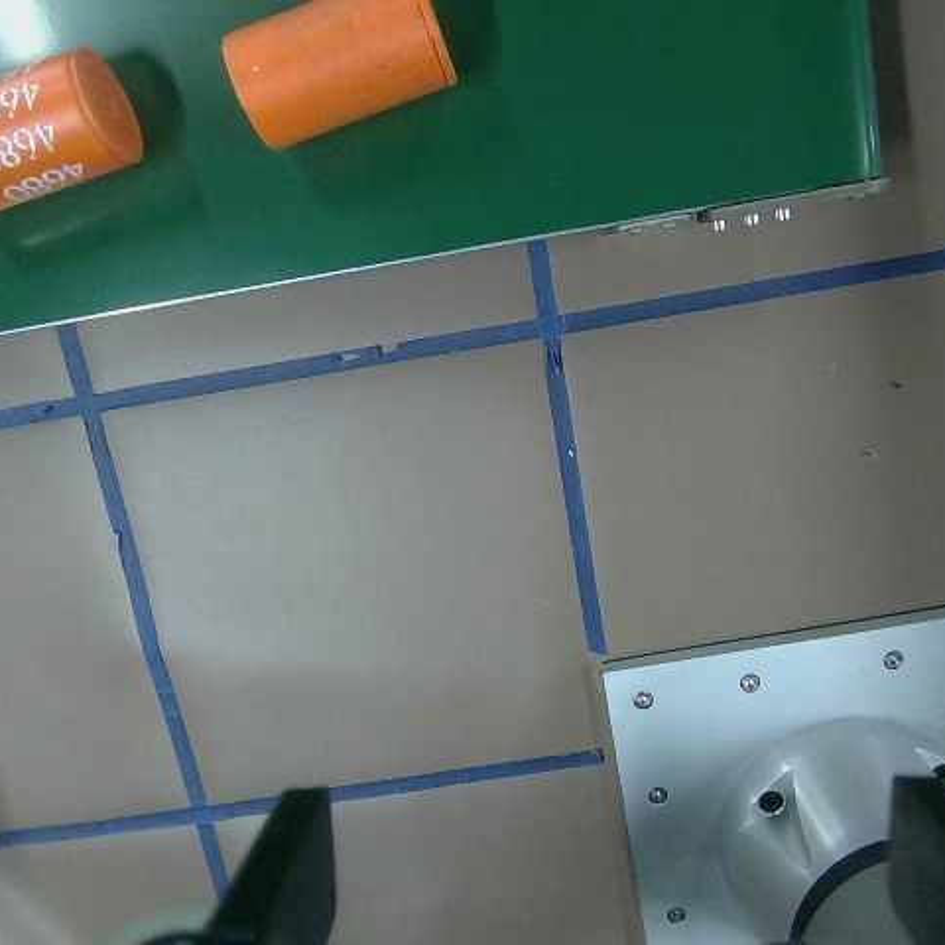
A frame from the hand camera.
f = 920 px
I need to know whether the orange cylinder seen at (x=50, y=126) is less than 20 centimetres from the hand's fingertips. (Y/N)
N
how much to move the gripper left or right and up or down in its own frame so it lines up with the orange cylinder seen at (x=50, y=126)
left: 20.1 centimetres, up: 16.9 centimetres
